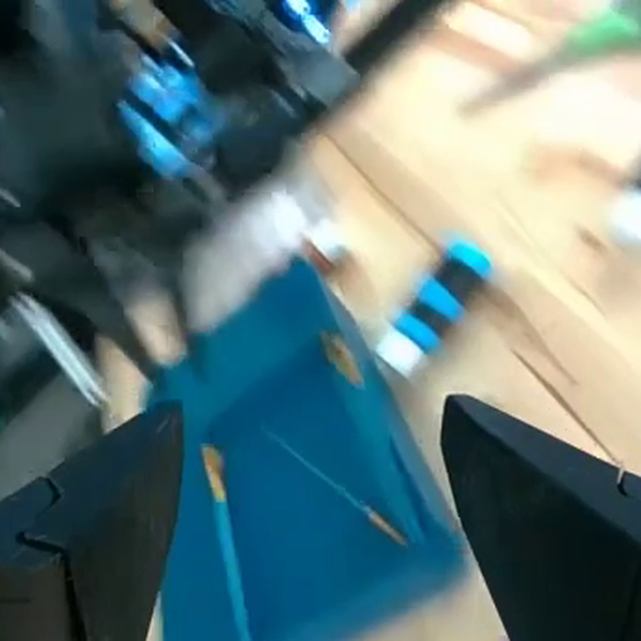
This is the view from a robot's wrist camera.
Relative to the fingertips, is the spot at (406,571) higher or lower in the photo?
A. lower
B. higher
A.
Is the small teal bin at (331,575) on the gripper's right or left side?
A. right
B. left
A.
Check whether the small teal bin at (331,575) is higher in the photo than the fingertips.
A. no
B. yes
A.
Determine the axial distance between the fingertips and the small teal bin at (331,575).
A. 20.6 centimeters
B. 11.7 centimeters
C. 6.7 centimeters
A.
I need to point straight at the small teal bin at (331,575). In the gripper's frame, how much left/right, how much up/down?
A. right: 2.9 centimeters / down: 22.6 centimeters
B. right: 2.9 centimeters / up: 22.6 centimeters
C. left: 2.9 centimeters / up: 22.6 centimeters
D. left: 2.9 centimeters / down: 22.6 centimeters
A.
